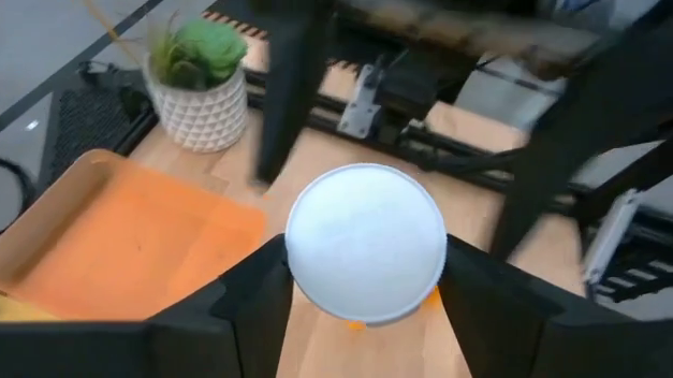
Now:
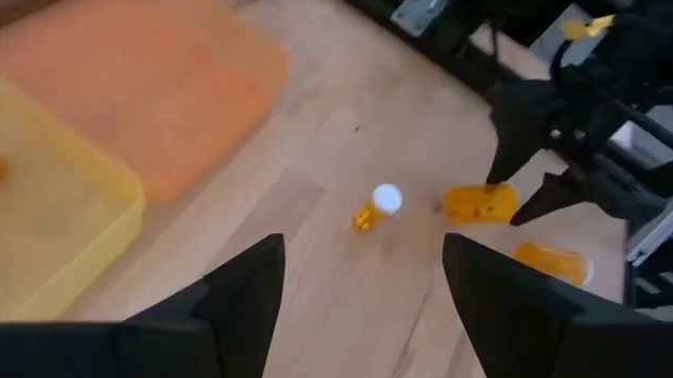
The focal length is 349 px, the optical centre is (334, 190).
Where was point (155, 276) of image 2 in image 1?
out of view
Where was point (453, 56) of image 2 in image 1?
[397, 146]
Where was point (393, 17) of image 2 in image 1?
[339, 129]
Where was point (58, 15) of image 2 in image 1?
[82, 225]
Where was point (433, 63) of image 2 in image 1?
[383, 154]
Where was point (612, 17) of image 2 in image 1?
moved
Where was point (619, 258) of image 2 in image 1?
[578, 280]
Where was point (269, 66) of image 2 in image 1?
[251, 220]
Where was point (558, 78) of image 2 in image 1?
moved
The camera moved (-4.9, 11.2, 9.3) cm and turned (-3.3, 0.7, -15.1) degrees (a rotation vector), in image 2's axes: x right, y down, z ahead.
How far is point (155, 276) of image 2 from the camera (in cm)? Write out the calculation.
Same point in image 1: out of view, so can't triangulate
Estimated depth ≈ 28.0 cm
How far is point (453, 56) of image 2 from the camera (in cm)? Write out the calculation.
Same point in image 1: (397, 146)
Lens distortion: small
Without the rotation = (397, 146) rotated by (3.3, -0.7, 15.1) degrees = (405, 143)
Shift in y = 143 - 56 = 87 px
Pixels from centre = 143 - 190 = -47 px
Depth = (focal length · move down - pixels from centre · move ahead) / shift = (349 · 11.2 - (-47) · 9.3) / 87 = (3908.8 - (-437.1)) / 87 = 4345.9 / 87 = 50.0 cm
